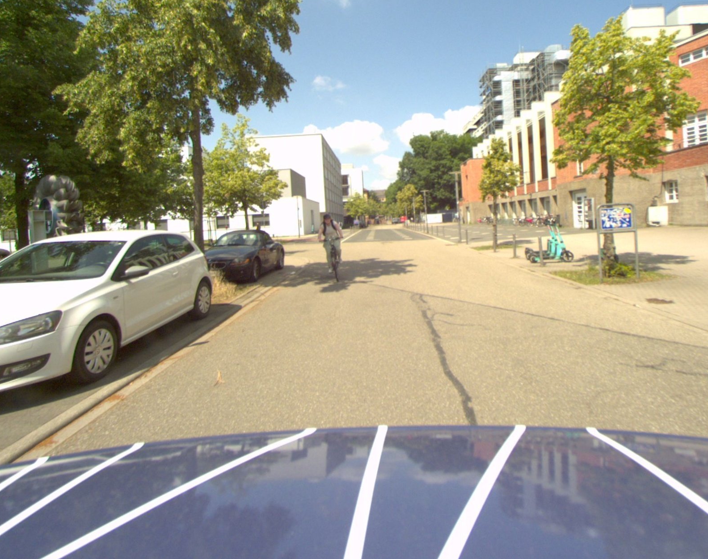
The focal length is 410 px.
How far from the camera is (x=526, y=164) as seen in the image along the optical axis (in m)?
38.4

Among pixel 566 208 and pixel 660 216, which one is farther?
pixel 566 208

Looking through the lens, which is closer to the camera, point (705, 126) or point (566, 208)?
point (705, 126)

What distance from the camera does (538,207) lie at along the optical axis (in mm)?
36408

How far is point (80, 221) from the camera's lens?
12.3 meters

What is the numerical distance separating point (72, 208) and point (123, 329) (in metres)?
9.70

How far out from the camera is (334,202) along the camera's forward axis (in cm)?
7691

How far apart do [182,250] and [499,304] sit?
18.0 ft

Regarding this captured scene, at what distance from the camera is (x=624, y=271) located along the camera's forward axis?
32.4ft

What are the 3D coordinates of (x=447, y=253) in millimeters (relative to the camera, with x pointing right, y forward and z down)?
(4173, 17710, -1179)

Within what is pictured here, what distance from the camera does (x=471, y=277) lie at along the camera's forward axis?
10876 millimetres

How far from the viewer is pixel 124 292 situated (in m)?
4.69

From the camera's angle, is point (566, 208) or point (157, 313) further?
point (566, 208)

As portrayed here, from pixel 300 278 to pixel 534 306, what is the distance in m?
6.74

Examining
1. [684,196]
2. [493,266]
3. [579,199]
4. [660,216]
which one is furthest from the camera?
[579,199]

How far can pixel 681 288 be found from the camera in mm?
7524

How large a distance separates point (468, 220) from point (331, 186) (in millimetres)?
27818

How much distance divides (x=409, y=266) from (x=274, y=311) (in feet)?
22.3

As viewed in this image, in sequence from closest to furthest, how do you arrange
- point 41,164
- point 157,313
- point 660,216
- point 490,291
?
point 157,313 → point 490,291 → point 41,164 → point 660,216

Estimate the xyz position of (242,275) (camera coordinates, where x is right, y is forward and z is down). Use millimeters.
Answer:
(-2576, 9915, -143)

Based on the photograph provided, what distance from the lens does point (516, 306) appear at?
7227 millimetres

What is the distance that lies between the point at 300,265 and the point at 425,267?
4.67 metres

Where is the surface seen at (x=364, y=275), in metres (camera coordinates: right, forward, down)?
(0.36, 11.77, -0.15)
